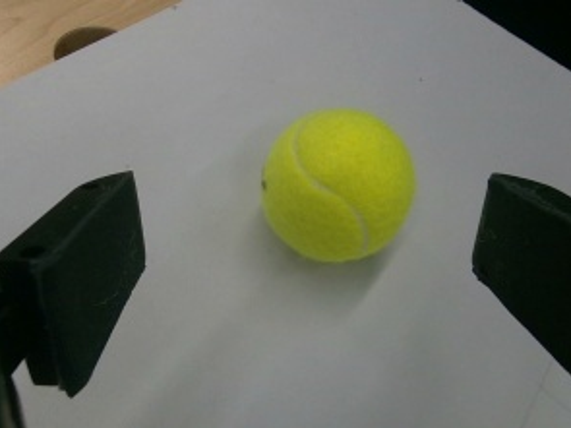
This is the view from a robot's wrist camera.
depth from camera for the tennis ball
I need it in millimeters.
Roughly 157 millimeters from the viewpoint.
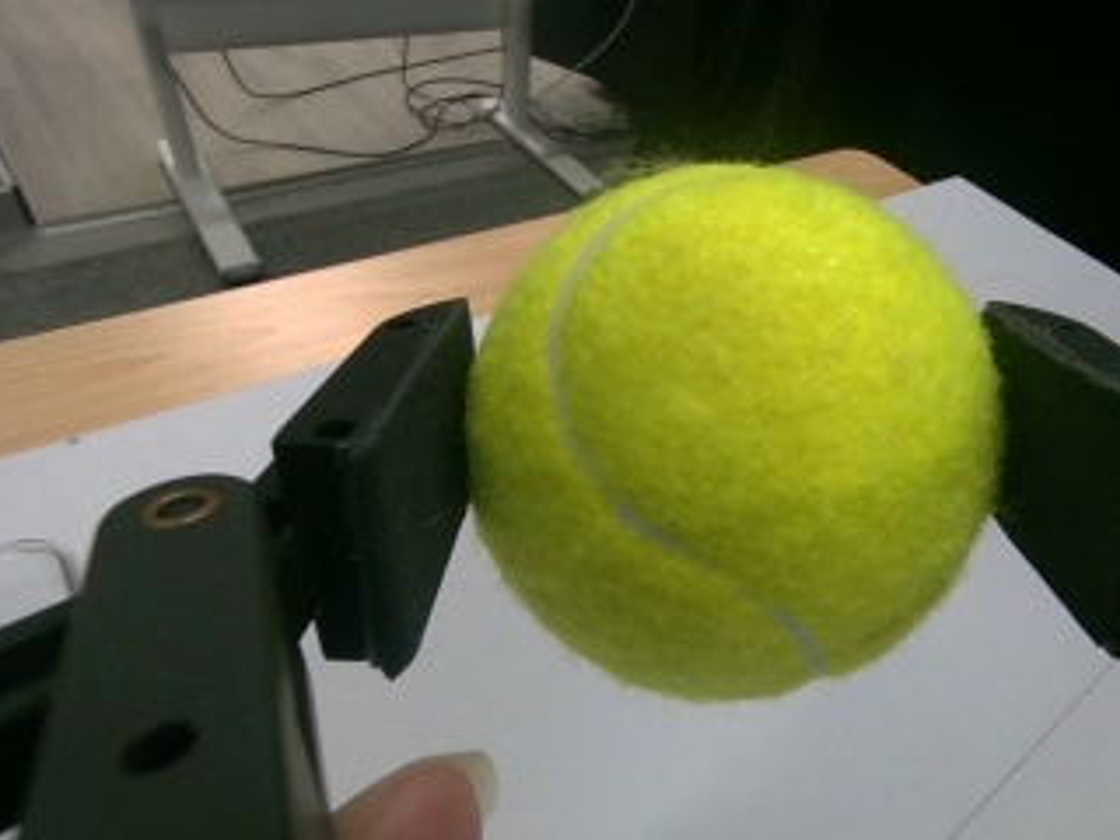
depth from camera for the tennis ball
I need it in millimeters.
Roughly 85 millimeters from the viewpoint.
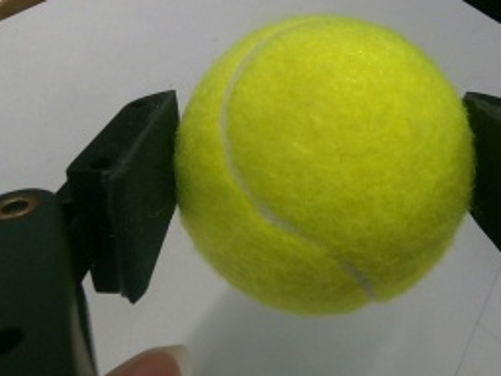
depth from camera for the tennis ball
I need it in millimeters.
Roughly 86 millimeters from the viewpoint.
